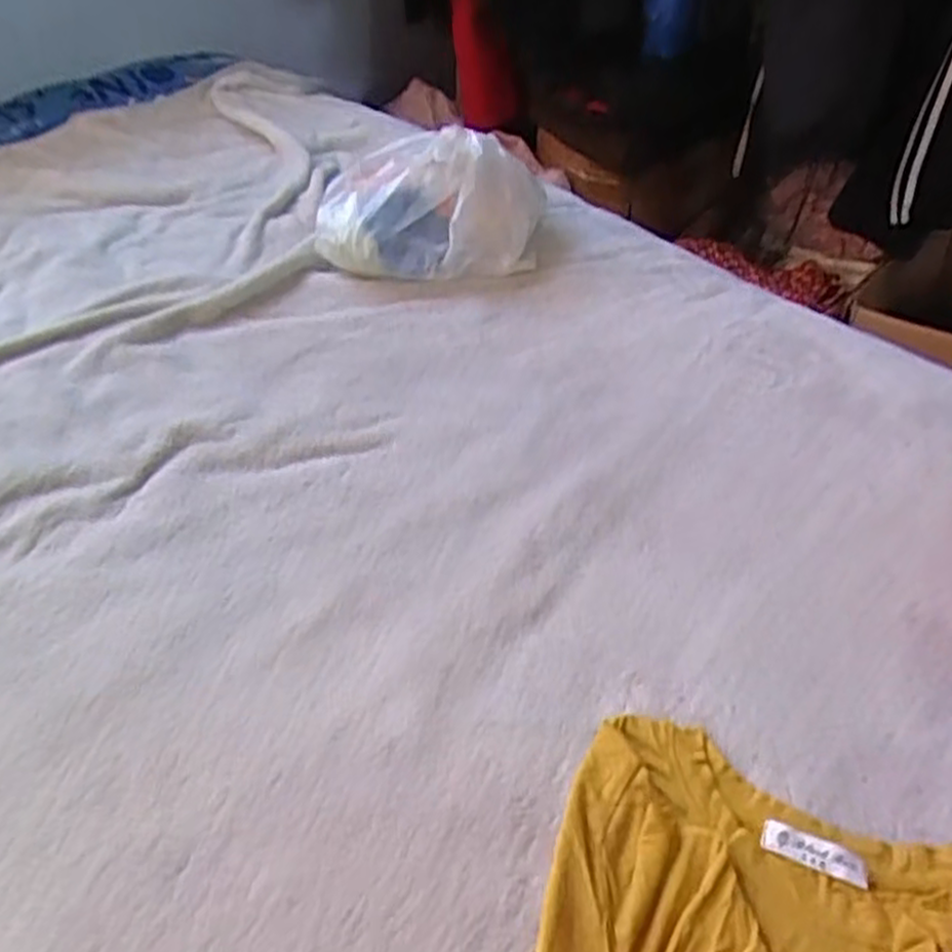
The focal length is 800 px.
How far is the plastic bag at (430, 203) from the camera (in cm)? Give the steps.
Edges: (319, 204), (546, 204)
Physical span: about 24.5 cm
Span in pixels = 546 - 319 = 227 px
Depth = focal length * physical span / span in pixels = 800 * 24.5 / 227 = 86.3 cm
